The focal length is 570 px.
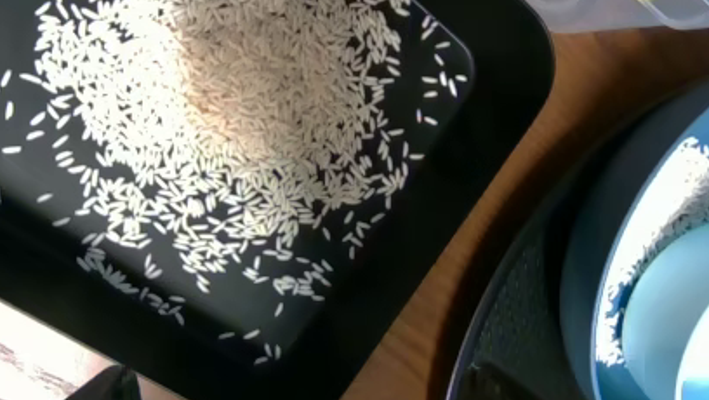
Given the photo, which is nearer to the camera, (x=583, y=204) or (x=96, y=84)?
(x=96, y=84)

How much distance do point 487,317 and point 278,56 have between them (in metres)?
0.154

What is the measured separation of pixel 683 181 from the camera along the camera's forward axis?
0.287 meters

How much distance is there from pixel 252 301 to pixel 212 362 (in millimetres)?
31

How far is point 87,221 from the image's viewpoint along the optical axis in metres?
0.214

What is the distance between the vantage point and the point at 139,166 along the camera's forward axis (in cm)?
21.7

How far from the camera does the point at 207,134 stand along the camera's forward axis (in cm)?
22.3

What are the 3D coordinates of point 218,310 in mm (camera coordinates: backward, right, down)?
(-237, -59, 47)

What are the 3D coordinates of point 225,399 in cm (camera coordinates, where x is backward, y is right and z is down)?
(-22.2, -5.2, 8.0)

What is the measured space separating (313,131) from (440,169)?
60 millimetres

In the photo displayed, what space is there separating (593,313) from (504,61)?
0.364 feet

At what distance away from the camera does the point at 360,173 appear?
0.814 feet

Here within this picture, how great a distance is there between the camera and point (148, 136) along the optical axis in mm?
216

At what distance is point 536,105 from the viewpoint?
234 millimetres

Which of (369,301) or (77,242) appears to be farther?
(369,301)

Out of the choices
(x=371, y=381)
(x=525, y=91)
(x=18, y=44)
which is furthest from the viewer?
(x=371, y=381)

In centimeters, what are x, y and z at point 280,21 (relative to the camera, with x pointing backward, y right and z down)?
(-22.6, -3.0, -7.2)

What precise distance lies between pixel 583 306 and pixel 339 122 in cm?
13.1

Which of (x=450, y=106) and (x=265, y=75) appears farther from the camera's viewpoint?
(x=450, y=106)

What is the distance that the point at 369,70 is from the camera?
0.242 meters

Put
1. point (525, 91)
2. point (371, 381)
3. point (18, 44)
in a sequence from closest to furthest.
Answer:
point (18, 44)
point (525, 91)
point (371, 381)

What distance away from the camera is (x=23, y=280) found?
193 mm

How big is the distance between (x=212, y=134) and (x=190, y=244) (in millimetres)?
46
